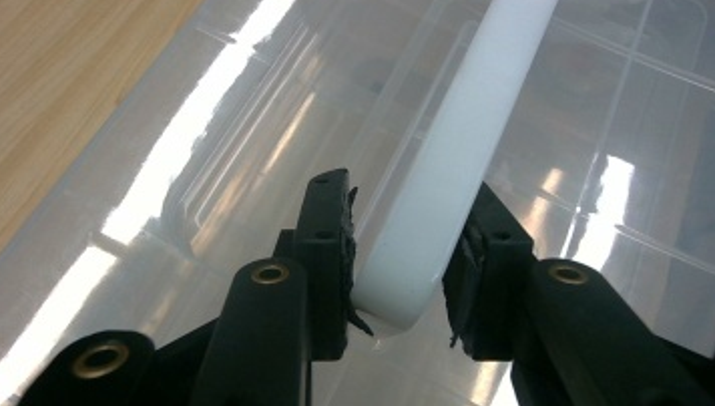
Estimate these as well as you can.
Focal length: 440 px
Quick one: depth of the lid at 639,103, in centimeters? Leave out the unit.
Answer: 35.2
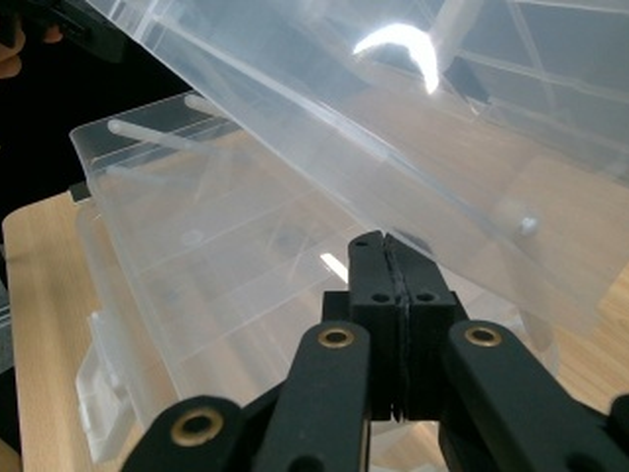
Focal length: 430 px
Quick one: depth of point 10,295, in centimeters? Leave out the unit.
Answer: 44.1
